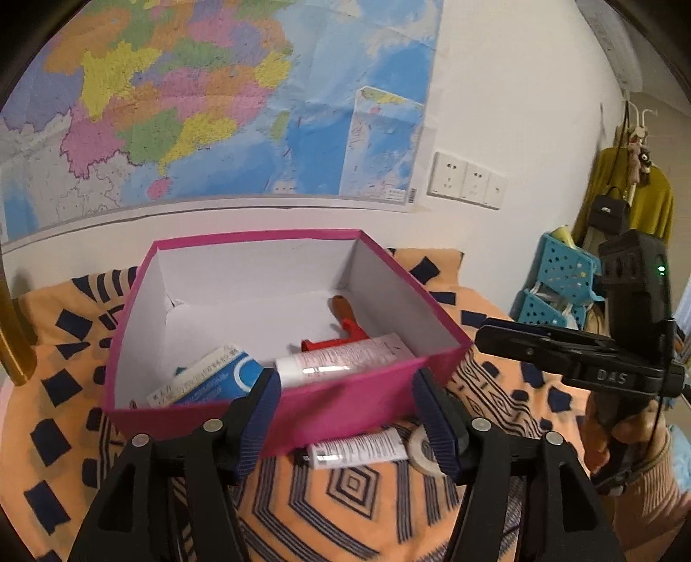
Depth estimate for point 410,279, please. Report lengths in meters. The depth is 0.291 m.
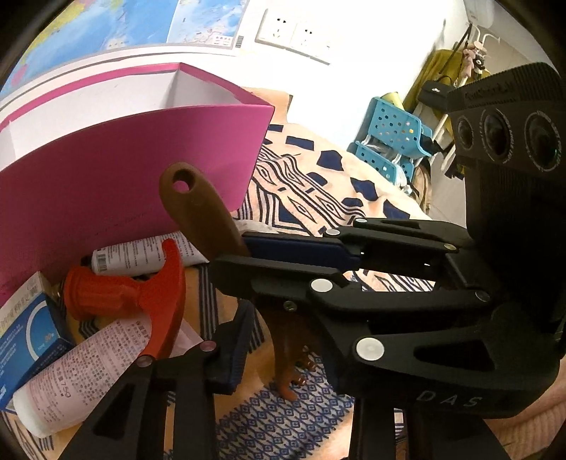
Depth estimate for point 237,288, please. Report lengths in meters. The depth is 0.087 m.
